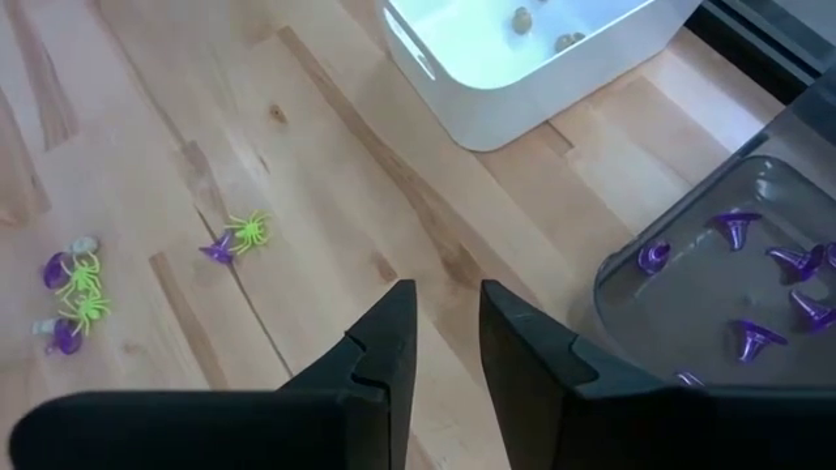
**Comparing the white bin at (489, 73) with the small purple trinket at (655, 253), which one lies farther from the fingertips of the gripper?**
The white bin

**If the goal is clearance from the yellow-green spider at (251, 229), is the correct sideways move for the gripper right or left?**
Right

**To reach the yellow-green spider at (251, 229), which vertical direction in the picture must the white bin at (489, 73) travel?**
Down

